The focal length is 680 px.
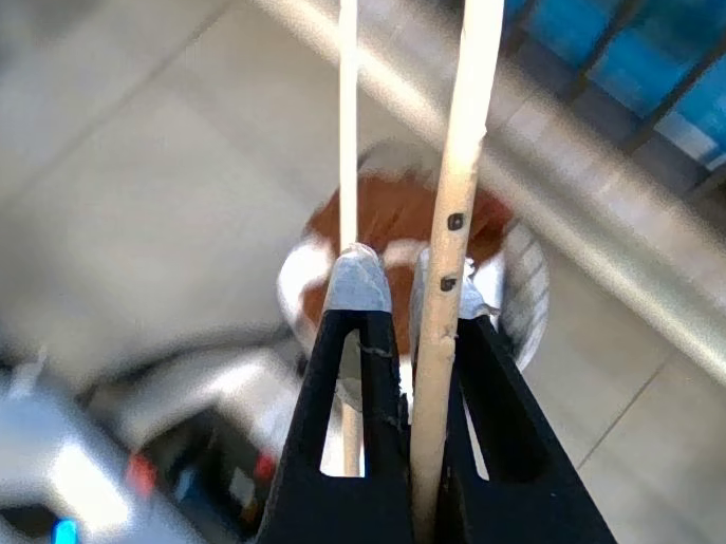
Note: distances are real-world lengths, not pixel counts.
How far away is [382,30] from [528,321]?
0.58 metres

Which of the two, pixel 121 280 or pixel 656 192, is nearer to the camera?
pixel 656 192

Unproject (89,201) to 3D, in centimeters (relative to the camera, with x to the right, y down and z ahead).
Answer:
(-56.9, -14.8, 141.4)

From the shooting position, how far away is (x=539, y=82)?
3.737 ft

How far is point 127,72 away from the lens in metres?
1.49

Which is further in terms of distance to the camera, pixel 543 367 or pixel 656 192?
pixel 543 367

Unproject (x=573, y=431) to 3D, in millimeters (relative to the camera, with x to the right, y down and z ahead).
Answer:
(397, 301, 1300)

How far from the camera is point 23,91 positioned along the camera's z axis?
1478mm

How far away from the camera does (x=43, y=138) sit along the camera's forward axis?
4.757 feet

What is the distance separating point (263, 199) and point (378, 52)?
37.0 centimetres

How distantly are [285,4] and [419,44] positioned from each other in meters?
0.39

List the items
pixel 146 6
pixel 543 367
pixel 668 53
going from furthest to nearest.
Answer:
pixel 146 6 → pixel 543 367 → pixel 668 53

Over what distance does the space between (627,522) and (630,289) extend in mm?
429

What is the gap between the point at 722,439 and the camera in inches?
50.87

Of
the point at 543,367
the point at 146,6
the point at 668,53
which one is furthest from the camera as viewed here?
the point at 146,6

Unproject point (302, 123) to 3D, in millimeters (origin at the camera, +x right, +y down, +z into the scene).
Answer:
(-128, -317, 1468)

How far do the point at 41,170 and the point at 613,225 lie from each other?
1134 mm

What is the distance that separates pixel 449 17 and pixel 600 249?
495mm

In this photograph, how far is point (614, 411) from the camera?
1.31 metres

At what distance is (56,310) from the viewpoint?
4.433ft

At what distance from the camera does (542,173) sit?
124.2cm

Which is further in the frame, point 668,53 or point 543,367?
point 543,367

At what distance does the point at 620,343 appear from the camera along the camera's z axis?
1340 mm
